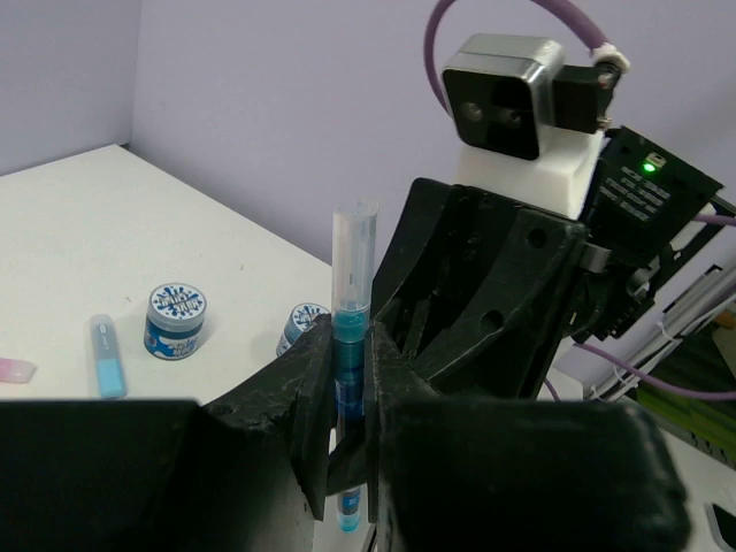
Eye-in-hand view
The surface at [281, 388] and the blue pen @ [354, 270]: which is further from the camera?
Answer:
the blue pen @ [354, 270]
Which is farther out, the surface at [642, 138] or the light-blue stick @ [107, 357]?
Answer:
the light-blue stick @ [107, 357]
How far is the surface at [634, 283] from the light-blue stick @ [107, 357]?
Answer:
50.8 centimeters
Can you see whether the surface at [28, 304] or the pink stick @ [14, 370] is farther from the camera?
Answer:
the surface at [28, 304]
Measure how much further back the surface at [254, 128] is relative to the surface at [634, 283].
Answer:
49.9 centimeters
